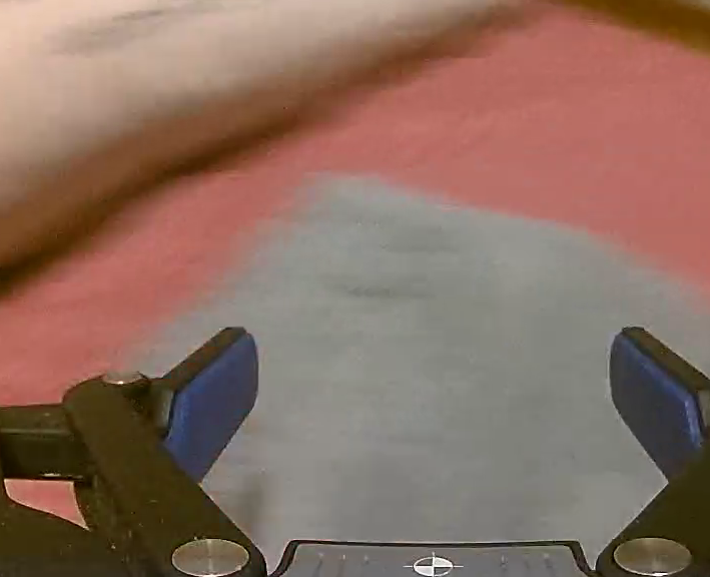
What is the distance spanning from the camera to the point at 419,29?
18.16 inches

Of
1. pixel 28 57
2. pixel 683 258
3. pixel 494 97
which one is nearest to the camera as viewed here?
pixel 28 57

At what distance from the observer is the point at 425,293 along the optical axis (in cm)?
35.3

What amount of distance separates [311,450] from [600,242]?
0.628 feet

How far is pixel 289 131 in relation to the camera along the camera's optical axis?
1.450ft

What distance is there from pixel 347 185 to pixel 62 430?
324 mm

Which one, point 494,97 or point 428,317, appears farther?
point 494,97

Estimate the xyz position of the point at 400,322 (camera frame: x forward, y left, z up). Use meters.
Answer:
(0.340, -0.020, -0.015)

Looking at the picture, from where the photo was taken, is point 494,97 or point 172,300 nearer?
point 172,300

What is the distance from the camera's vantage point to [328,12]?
40.7cm

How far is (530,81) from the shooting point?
490 mm

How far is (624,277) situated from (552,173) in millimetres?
92

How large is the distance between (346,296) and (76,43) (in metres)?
0.171

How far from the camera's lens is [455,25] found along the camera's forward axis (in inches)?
19.28

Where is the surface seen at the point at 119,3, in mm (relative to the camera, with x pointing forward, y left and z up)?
(333, 116, 133)

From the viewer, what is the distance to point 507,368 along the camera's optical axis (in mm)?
321

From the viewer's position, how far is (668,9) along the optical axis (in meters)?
1.751

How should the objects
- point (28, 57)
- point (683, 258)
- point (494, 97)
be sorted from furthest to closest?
point (494, 97) → point (683, 258) → point (28, 57)

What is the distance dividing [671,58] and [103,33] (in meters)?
0.412

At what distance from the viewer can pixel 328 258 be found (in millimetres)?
367

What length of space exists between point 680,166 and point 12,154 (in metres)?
0.372

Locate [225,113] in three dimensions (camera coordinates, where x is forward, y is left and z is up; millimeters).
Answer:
(393, 70, 92)
